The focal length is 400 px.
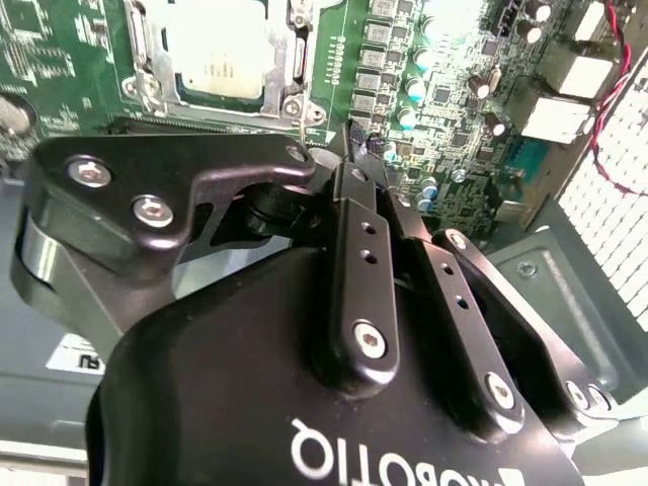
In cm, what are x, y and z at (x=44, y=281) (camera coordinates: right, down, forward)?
(-5.5, 0.8, 7.9)

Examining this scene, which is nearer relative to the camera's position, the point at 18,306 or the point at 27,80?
the point at 18,306

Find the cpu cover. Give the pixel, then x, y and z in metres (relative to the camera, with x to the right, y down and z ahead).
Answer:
[150, 63], at (-0.079, -0.082, 0.184)

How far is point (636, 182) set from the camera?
0.144 meters

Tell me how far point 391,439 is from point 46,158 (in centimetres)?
7.7

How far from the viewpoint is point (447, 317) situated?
3.43 inches

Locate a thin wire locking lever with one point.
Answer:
[305,131]

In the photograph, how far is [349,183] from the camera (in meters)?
0.122

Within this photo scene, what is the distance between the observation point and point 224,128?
21.1cm

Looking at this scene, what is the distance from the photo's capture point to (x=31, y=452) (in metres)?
0.126

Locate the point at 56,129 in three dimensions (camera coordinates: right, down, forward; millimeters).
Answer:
(-145, -62, 217)

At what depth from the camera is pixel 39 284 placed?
7.9 cm

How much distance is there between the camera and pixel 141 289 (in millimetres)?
74

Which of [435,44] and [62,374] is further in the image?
[435,44]

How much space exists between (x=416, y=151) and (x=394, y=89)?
36 mm

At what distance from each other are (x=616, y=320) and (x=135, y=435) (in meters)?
0.157

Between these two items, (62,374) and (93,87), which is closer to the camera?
(62,374)

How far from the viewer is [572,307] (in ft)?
0.501

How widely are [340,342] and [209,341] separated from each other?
2.1 cm
